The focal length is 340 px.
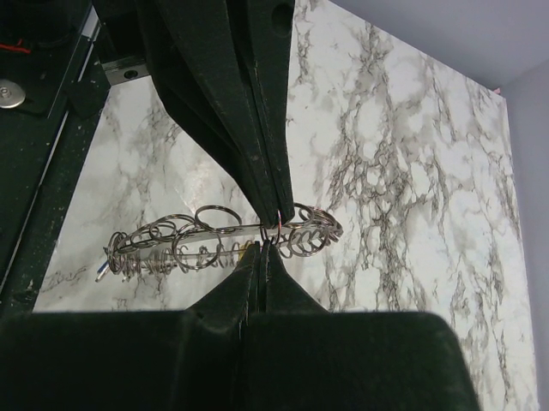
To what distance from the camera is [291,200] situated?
144mm

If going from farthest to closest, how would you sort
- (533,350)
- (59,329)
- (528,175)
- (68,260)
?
(528,175) → (533,350) → (68,260) → (59,329)

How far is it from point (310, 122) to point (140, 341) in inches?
18.30

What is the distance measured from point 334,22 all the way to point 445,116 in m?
0.260

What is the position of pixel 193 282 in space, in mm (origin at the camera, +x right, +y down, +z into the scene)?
(-88, 79, 354)

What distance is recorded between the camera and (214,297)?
8.9cm

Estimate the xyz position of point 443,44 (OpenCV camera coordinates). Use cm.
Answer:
(32.6, -31.9, 65.0)

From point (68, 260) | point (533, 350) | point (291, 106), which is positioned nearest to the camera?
point (68, 260)

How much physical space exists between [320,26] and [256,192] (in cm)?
48.9

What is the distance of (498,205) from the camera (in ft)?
2.002

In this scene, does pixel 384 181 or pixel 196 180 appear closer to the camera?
pixel 196 180

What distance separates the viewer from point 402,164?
52.9 centimetres

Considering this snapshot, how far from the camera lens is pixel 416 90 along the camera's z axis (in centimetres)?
59.0

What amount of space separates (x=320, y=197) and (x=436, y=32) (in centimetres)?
44.0

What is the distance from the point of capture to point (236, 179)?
0.151m

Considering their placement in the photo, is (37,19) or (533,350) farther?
(533,350)

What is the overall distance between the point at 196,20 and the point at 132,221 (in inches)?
11.31

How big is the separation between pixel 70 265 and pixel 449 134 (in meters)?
0.609

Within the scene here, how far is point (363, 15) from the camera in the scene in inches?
23.71

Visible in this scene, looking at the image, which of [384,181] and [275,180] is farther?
[384,181]

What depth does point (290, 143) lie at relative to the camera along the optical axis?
1.473 feet

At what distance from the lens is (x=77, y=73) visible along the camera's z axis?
35.9 cm

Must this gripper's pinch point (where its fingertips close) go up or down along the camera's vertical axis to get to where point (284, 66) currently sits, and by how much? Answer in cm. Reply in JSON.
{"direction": "up", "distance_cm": 6.8}

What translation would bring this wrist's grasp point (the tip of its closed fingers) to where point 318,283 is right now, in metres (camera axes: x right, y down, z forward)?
(0.058, 0.075, 0.266)

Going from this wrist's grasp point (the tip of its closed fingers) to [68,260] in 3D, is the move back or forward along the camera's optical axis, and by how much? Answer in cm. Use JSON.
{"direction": "forward", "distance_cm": 16.2}

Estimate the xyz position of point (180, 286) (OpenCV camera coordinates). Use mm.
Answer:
(-99, 82, 348)

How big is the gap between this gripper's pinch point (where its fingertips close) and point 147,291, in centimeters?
23.1
